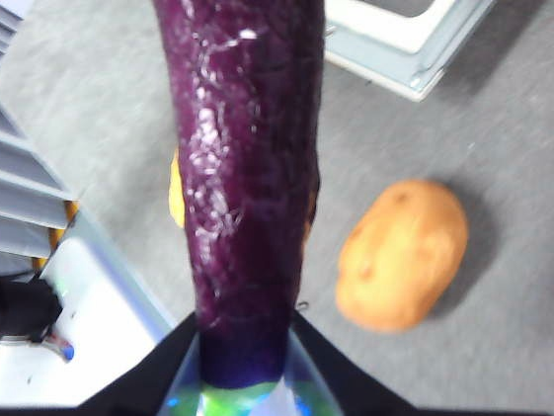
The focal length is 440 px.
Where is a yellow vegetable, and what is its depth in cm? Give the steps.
Pixel: (401, 256)
Endpoints: (356, 323), (446, 188)
Apparent size = √((446 - 356)² + (323 - 188)²) = 162 px
Physical size ≈ 9.4 cm
Depth = focal length × physical size / apparent size = 440 × 9.4 / 162 = 25.5 cm
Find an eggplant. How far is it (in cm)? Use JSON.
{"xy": [245, 58], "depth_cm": 8.0}
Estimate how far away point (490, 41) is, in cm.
29.2
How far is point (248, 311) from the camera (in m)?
0.106
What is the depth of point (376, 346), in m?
0.299
